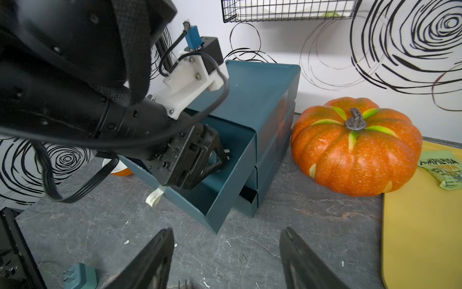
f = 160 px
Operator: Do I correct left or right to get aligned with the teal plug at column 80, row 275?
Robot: Left, that's it.
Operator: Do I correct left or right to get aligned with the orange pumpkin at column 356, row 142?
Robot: Right, that's it.
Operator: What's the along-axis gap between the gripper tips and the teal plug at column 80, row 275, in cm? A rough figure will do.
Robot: The teal plug at column 80, row 275: 10 centimeters.
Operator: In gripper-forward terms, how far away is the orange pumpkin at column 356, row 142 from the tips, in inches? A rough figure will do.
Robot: Around 8 inches forward.
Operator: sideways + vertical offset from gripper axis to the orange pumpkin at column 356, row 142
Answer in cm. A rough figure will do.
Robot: It's 24 centimeters right and 4 centimeters down in the gripper's frame.
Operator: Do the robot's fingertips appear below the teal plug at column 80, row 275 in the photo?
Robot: No.
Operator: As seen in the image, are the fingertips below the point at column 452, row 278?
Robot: No.
